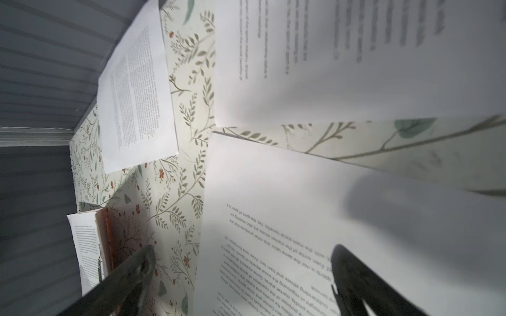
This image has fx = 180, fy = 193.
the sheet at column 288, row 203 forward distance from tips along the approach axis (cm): 4.4
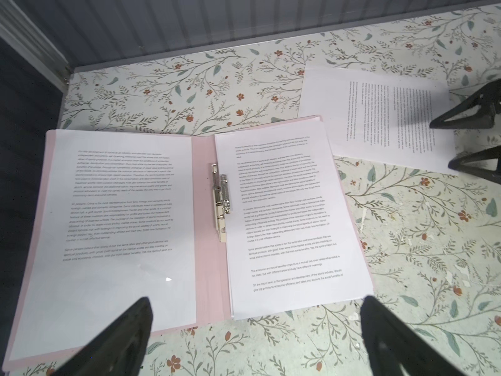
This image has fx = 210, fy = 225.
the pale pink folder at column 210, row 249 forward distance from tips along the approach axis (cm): 20.9
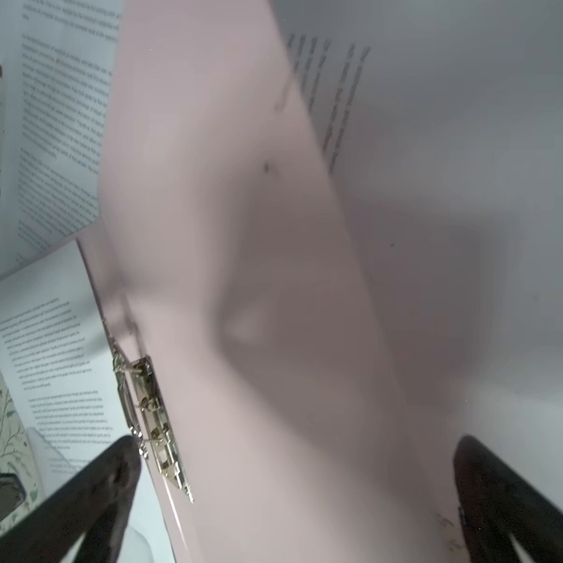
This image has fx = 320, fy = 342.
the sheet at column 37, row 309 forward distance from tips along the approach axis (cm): 19.9
